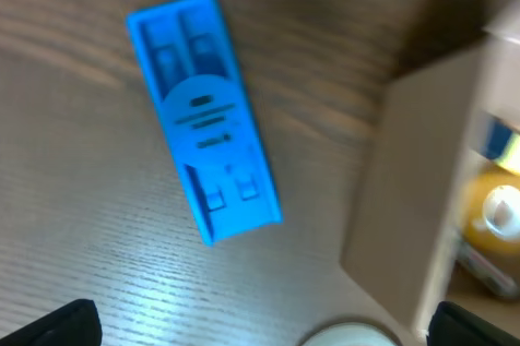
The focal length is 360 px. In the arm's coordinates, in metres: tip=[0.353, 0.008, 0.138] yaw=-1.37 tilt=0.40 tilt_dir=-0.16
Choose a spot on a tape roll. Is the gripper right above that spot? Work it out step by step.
Tape roll: pixel (505, 210)
Going straight down, the gripper lands at: (228, 228)
Offset right in the image: about 0.198 m
Offset up in the image: about 0.011 m
Image right, in the arm's axes = (cos(yaw), sin(yaw)) = (cos(-1.37), sin(-1.37)) = (0.199, -0.980)
Image up, in the arm's axes = (-sin(yaw), cos(yaw)) = (0.980, 0.199)
Move = offset right * image right + offset up * image up = 0.198 * (0.199, -0.980) + 0.011 * (0.980, 0.199) = (0.050, -0.192) m
Target = tip + move = (0.353, 0.008) + (0.050, -0.192) = (0.403, -0.184) m
Distance to move = sqrt(0.050^2 + (-0.192)^2) = 0.198 m
Lined up (within 0.02 m)? 0.198 >= 0.02, so no
